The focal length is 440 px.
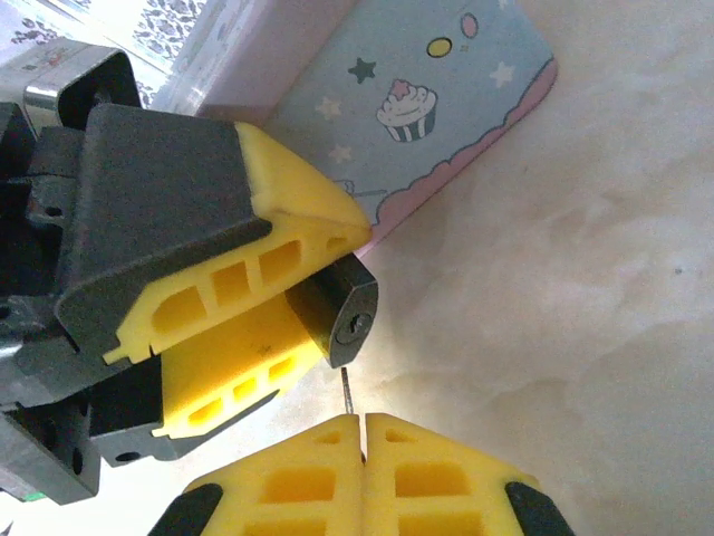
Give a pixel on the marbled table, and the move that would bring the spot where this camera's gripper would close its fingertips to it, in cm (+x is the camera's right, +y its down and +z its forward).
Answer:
(580, 313), offset (4.8, -2.7, 0.2)

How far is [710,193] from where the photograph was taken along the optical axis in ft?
0.275

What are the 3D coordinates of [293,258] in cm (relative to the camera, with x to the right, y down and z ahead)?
(-1.4, -0.3, 9.8)

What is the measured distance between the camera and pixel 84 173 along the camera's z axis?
8.5cm

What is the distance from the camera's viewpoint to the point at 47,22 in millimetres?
665

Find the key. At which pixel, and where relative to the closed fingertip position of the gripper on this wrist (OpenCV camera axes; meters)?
[347,393], offset (-0.004, 0.003, 0.047)

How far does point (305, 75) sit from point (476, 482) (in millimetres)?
99

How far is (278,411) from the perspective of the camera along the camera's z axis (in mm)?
173

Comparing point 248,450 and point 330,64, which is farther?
point 248,450

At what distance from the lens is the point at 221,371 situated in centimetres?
11.3

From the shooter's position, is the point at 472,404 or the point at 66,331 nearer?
the point at 66,331

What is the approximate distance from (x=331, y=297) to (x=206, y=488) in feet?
0.178

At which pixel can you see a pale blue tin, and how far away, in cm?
(446, 101), 12.3 cm

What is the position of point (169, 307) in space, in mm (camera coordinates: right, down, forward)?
(-37, 7, 86)

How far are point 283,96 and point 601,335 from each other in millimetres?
95

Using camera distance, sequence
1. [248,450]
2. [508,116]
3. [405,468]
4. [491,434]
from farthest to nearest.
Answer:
[248,450]
[508,116]
[491,434]
[405,468]

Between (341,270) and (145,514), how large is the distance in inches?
8.63

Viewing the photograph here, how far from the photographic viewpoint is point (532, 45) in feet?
0.380

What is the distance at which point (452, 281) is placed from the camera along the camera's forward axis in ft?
0.417

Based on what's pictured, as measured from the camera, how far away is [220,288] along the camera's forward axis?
0.089 m
